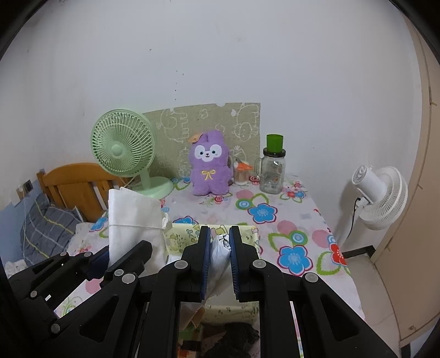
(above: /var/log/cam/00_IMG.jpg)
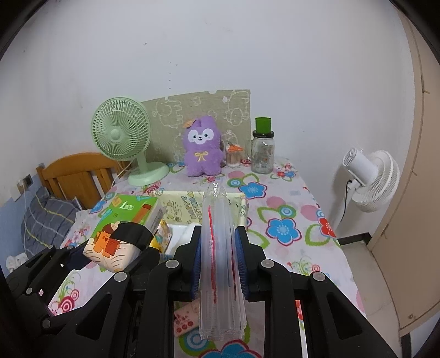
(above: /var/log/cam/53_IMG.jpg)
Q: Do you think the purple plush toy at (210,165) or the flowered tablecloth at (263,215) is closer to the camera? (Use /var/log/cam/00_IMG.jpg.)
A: flowered tablecloth
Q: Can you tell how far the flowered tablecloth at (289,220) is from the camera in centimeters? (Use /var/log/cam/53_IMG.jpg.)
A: 37.5
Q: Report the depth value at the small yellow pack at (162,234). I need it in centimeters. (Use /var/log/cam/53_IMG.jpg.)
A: 31.3
